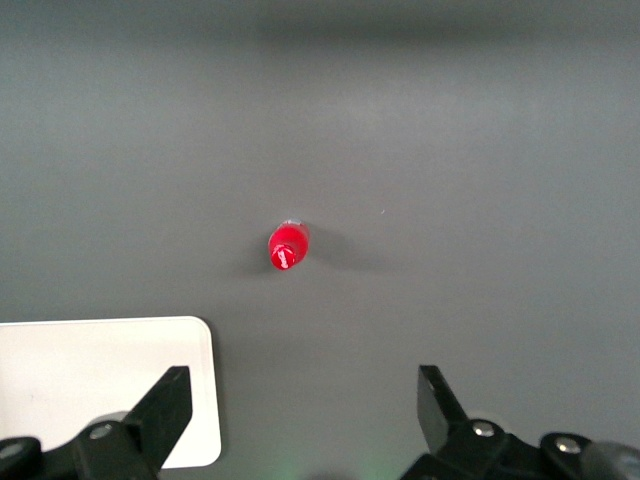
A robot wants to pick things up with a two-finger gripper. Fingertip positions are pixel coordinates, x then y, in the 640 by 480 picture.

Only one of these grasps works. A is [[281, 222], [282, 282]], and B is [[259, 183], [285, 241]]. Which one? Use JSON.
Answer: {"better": "A", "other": "finger_hits_object"}

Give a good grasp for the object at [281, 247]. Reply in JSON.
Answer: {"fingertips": [[261, 247], [310, 250]]}

